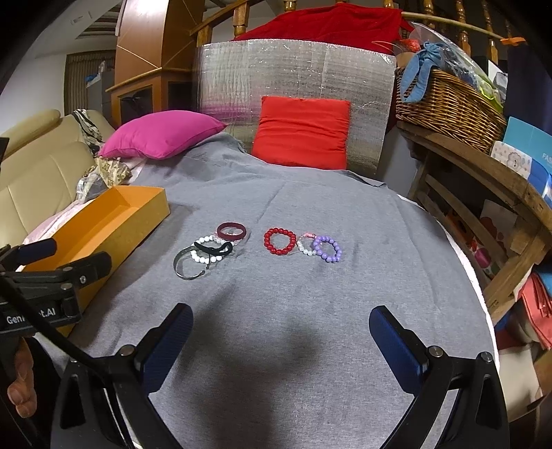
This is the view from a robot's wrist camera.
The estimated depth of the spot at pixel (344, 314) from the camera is 257 millimeters.
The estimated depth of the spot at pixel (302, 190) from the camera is 539 millimeters.
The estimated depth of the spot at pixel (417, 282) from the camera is 304 millimeters.
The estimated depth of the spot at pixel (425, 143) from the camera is 567 millimeters.
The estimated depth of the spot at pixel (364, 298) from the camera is 280 millimeters.
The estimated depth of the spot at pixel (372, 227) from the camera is 425 millimeters.
